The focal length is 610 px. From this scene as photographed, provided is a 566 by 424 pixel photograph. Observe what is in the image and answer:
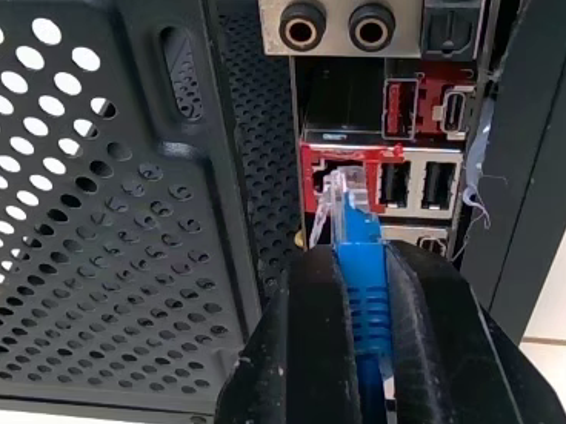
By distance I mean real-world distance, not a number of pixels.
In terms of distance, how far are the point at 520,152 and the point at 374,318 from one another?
46 millimetres

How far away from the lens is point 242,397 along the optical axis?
65 millimetres

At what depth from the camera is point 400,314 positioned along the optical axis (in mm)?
78

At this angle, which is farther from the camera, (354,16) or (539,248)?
(539,248)

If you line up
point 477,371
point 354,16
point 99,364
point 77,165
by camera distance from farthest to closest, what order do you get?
1. point 99,364
2. point 77,165
3. point 354,16
4. point 477,371

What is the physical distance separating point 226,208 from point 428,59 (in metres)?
0.054

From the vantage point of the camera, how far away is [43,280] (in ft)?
0.524

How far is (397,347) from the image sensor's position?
7.9cm

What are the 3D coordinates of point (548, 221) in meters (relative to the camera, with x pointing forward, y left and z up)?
(0.124, -0.055, -0.002)

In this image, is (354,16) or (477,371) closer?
(477,371)

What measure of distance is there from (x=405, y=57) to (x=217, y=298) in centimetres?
7.9

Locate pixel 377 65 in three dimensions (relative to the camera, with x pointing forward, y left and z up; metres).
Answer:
(0.124, -0.020, 0.030)

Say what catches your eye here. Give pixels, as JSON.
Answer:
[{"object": "blue ethernet cable", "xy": [362, 288]}]

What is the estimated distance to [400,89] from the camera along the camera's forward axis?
111mm

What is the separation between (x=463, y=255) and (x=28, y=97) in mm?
97

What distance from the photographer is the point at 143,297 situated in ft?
0.526

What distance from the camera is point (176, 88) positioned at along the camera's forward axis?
0.115 meters

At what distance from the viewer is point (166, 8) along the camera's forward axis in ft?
0.330
